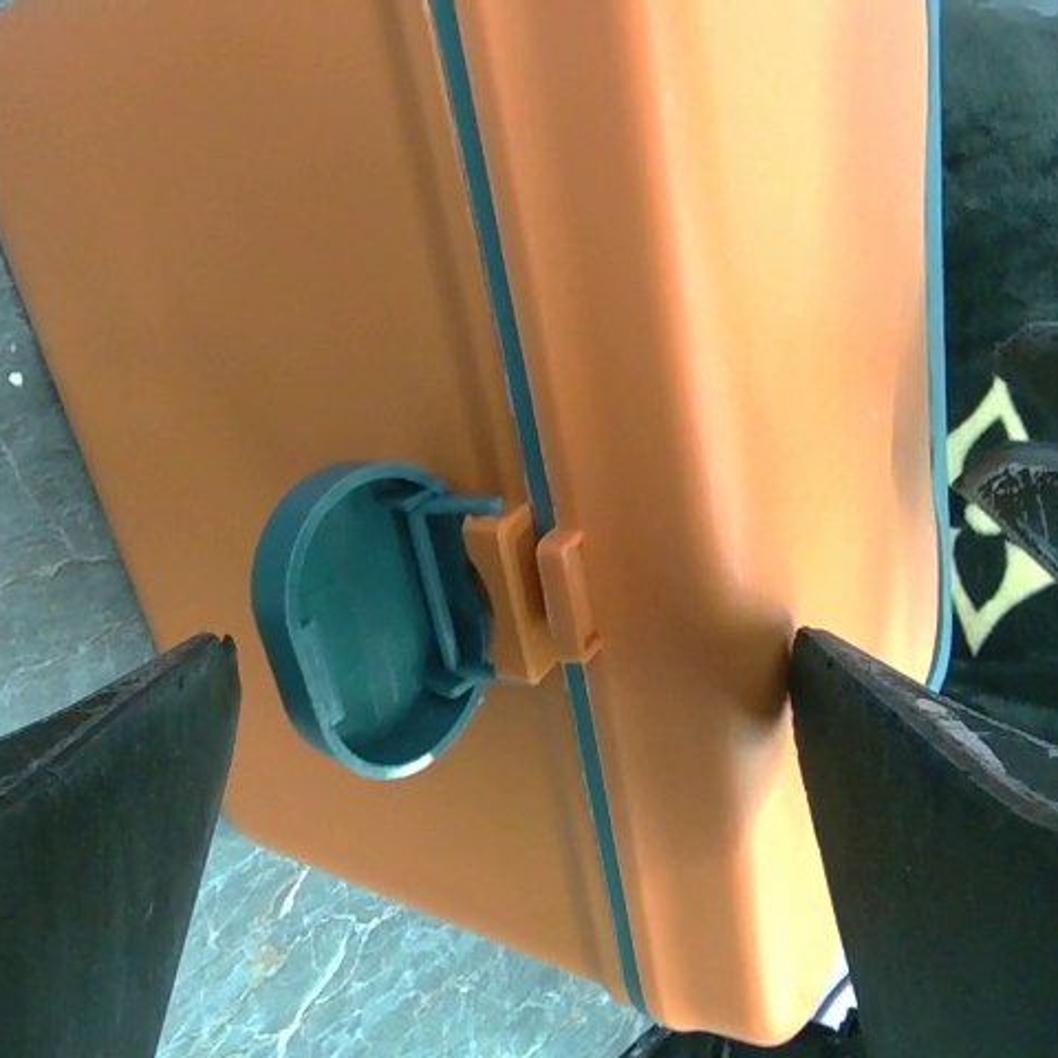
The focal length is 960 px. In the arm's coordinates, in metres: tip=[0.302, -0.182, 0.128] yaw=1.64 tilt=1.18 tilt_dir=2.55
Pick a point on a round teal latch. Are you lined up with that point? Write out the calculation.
Round teal latch: pixel (366, 585)
Spot straight below the gripper: (509, 651)
Gap right in the picture ≈ -0.017 m
Gap up in the picture ≈ 0.012 m
Picture right, in the arm's axes = (cos(yaw), sin(yaw)) = (cos(1.64), sin(1.64)) = (-0.069, 0.998)
Picture up, in the arm's axes = (-sin(yaw), cos(yaw)) = (-0.998, -0.069)
Move = gap right × picture right + gap up × picture up = -0.017 × (-0.069, 0.998) + 0.012 × (-0.998, -0.069) = (-0.011, -0.018) m
Target = tip + move = (0.302, -0.182) + (-0.011, -0.018) = (0.291, -0.200) m
Distance to move = √((-0.011)² + (-0.018)²) = 0.021 m
Lined up (within 0.02 m)? 0.021 ≥ 0.02, so no
